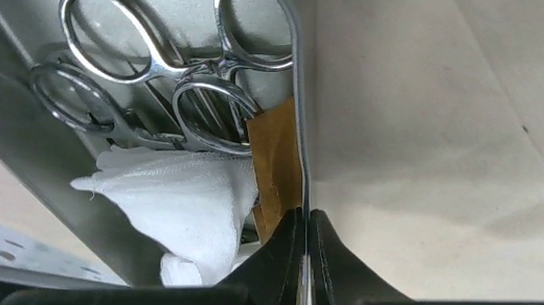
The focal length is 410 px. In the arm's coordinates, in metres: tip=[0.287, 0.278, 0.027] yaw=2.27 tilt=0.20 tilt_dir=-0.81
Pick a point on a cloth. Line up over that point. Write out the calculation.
Cloth: pixel (187, 200)
Spot straight below the gripper: (315, 185)
Gap right in the picture ≈ -0.042 m
Gap up in the picture ≈ 0.009 m (measured in the arm's xy plane; from this camera angle, the point appears below the landing spot)
Picture right, in the arm's axes = (cos(yaw), sin(yaw)) = (cos(2.27), sin(2.27)) = (-0.644, 0.765)
Picture up, in the arm's axes = (-sin(yaw), cos(yaw)) = (-0.765, -0.644)
Move = gap right * picture right + gap up * picture up = -0.042 * (-0.644, 0.765) + 0.009 * (-0.765, -0.644) = (0.020, -0.038) m
New position = tip + move = (0.287, 0.278) + (0.020, -0.038) = (0.307, 0.240) m
Distance to move = sqrt(0.020^2 + (-0.038)^2) = 0.043 m
Lined up before the move (within 0.02 m)? 0.043 >= 0.02, so no
